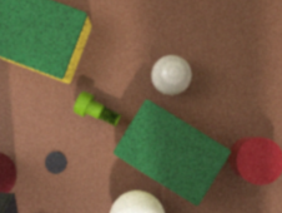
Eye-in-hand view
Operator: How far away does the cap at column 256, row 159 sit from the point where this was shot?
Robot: 0.306 meters, roughly.
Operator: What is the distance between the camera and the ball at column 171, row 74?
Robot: 0.296 meters from the camera.
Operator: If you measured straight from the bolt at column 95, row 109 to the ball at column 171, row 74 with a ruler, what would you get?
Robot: Looks like 0.084 meters.
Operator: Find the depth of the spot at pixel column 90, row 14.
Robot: It's 0.338 meters away.
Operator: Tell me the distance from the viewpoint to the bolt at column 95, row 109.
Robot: Its depth is about 0.312 meters.
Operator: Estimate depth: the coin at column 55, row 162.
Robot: It's roughly 0.326 meters from the lens.
